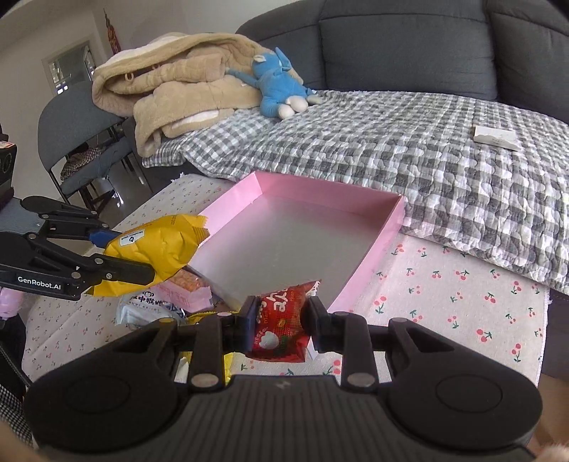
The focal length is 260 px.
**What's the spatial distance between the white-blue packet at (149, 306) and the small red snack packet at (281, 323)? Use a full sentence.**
The distance from the white-blue packet at (149, 306) to the small red snack packet at (281, 323) is 0.220m.

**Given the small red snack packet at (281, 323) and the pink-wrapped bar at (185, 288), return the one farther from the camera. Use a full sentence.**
Out of the small red snack packet at (281, 323) and the pink-wrapped bar at (185, 288), the one further from the camera is the pink-wrapped bar.

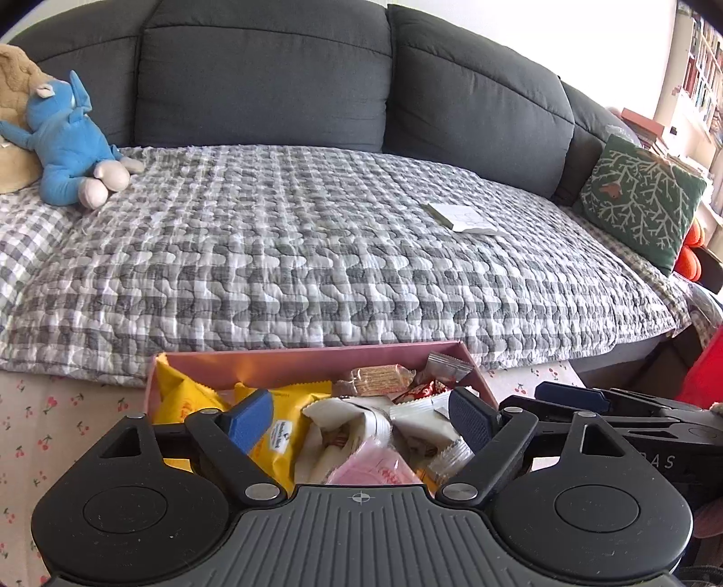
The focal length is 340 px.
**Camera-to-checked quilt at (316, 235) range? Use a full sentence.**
From where the picture was taken, the checked quilt at (316, 235) is about 0.339m away.

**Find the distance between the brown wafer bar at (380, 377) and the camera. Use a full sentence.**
From the viewpoint of this photo, the brown wafer bar at (380, 377) is 0.242m away.

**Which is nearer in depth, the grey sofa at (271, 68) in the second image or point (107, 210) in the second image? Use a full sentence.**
Of the grey sofa at (271, 68) in the second image and point (107, 210) in the second image, the shallower in depth is point (107, 210) in the second image.

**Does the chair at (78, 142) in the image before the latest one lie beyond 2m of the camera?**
No

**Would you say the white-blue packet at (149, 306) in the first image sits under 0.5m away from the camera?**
Yes

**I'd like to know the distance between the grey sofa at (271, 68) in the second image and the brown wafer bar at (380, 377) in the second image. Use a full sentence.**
The brown wafer bar at (380, 377) in the second image lies at a distance from the grey sofa at (271, 68) in the second image of about 0.633m.

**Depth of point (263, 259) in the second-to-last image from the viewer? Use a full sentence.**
Point (263, 259) in the second-to-last image lies at roughly 0.331m from the camera.

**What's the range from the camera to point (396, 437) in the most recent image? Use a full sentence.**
Point (396, 437) in the most recent image lies at roughly 0.204m from the camera.

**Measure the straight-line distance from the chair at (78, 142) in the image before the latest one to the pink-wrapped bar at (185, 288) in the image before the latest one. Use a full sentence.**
The pink-wrapped bar at (185, 288) in the image before the latest one lies at a distance from the chair at (78, 142) in the image before the latest one of about 1.041m.

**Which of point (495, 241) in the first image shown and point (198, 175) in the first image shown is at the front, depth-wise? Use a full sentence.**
Depth-wise, of point (495, 241) in the first image shown and point (198, 175) in the first image shown, the nearer is point (495, 241) in the first image shown.

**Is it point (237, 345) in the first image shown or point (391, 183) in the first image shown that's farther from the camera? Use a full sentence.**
Between point (391, 183) in the first image shown and point (237, 345) in the first image shown, the one that lies farther from the camera is point (391, 183) in the first image shown.

